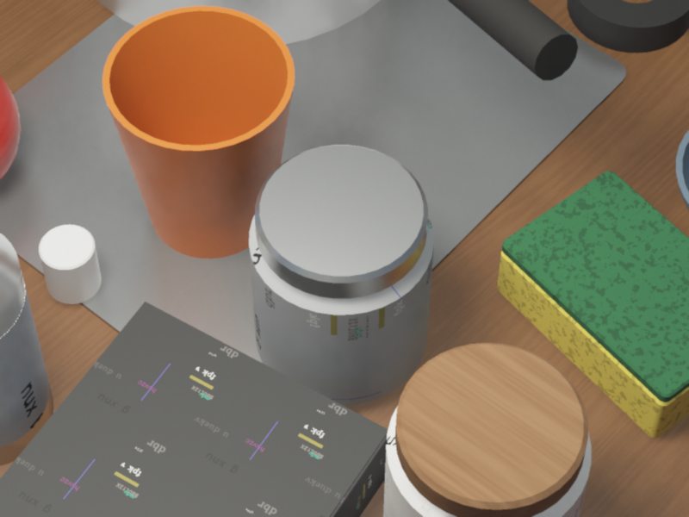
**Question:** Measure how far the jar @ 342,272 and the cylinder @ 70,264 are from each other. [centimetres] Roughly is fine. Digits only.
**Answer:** 15

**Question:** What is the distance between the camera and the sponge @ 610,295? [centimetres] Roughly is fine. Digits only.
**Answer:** 79

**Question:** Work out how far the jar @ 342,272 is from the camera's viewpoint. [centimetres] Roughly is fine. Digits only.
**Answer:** 72

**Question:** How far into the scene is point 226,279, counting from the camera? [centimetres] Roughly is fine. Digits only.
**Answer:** 84

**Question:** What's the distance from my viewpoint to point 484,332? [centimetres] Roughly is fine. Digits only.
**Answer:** 82

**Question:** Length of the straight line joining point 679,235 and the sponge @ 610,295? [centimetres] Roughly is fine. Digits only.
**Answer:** 5

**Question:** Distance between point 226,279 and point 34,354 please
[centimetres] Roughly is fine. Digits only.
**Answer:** 12

